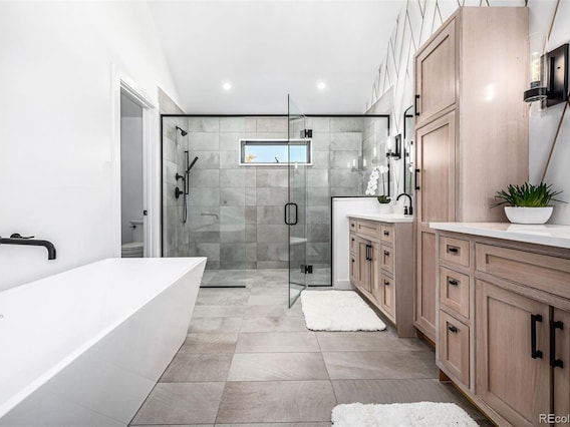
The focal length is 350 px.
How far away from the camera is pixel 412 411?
1.60m

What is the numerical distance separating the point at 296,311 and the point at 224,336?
805 mm

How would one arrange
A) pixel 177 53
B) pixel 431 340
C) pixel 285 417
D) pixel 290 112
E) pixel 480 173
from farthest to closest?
pixel 177 53 > pixel 290 112 > pixel 431 340 > pixel 480 173 > pixel 285 417

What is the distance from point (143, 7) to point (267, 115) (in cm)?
192

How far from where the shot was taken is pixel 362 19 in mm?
3927

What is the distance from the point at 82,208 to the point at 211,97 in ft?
9.50

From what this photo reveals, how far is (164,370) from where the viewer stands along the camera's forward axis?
2006 mm

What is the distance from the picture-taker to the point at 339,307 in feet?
10.6

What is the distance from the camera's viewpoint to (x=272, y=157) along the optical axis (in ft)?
16.6

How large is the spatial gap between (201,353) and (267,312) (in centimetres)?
95

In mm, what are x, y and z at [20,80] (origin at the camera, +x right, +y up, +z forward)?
(-1442, 725, 1913)

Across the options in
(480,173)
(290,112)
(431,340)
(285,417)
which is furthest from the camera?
(290,112)

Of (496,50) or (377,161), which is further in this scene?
(377,161)

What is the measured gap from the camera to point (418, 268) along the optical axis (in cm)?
245

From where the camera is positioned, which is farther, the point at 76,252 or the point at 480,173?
the point at 76,252

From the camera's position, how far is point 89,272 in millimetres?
2278

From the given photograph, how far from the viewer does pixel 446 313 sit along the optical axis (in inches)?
72.0

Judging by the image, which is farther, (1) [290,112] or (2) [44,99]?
(1) [290,112]

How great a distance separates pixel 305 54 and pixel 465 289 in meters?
3.61

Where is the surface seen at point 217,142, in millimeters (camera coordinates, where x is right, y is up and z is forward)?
(-885, 923, 4592)

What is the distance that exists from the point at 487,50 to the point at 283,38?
2.79 meters

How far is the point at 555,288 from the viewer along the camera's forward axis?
1135 mm

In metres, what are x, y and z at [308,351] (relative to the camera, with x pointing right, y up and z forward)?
(0.15, -0.90, 2.30)
